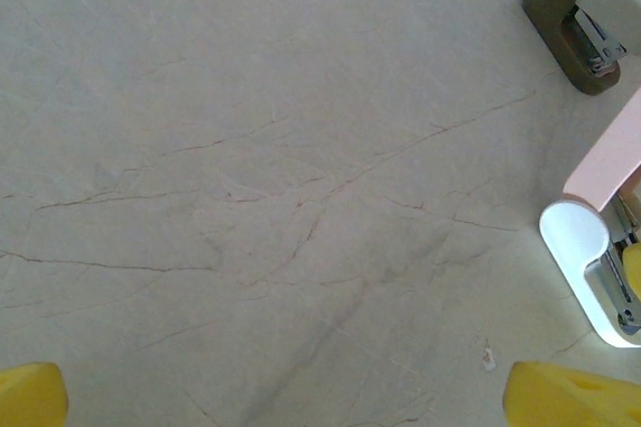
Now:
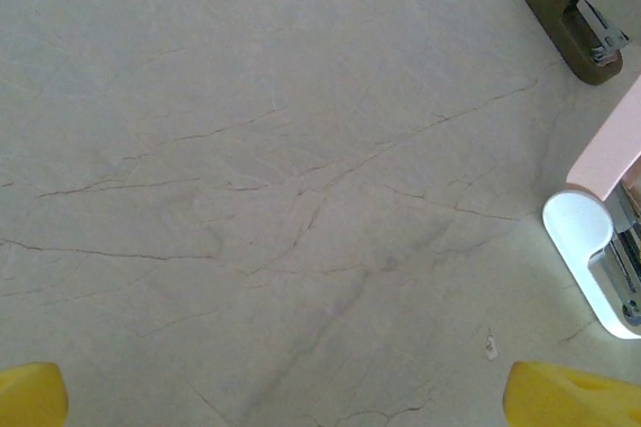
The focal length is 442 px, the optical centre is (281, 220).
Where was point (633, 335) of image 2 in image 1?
[628, 344]
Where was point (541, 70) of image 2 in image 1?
[540, 80]
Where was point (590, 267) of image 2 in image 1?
[585, 276]
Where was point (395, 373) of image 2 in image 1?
[393, 384]
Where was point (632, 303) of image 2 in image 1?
[627, 312]
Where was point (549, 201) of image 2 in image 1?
[546, 211]
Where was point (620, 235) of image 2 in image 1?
[616, 245]
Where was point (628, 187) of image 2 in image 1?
[624, 198]
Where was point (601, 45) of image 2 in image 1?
[598, 56]
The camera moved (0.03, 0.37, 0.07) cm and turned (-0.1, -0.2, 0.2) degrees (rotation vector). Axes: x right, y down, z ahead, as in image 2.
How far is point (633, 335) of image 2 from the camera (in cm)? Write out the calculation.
Same point in image 1: (628, 344)
Lens distortion: small
Without the rotation = (628, 344) rotated by (0.1, 0.2, -0.2) degrees = (631, 342)
Disparity in y = 342 - 335 = 7 px, too small to triangulate
Depth by eye ~ 16.7 cm
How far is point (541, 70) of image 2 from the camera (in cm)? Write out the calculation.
Same point in image 1: (540, 80)
Lens distortion: small
Without the rotation = (540, 80) rotated by (0.1, 0.2, -0.2) degrees = (542, 78)
Disparity in y = 78 - 70 = 8 px, too small to triangulate
Depth by eye ~ 21.0 cm
